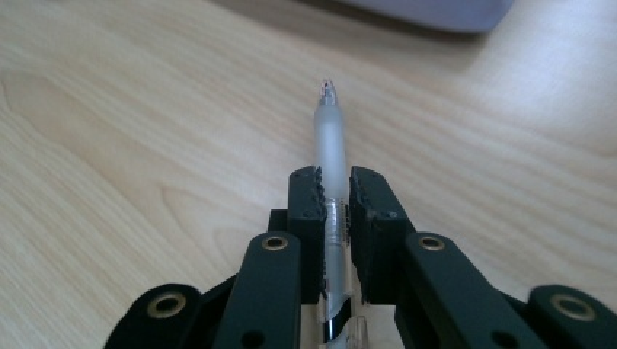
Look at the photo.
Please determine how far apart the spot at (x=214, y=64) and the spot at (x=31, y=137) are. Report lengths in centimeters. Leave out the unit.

9.2

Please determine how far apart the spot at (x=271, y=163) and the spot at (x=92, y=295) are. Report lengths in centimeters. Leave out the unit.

8.0

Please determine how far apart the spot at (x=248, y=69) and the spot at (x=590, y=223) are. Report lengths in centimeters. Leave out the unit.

16.2

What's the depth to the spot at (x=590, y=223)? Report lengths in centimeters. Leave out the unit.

11.7

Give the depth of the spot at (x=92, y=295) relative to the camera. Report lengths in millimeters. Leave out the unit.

110

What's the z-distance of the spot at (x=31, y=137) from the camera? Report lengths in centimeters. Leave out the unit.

14.7

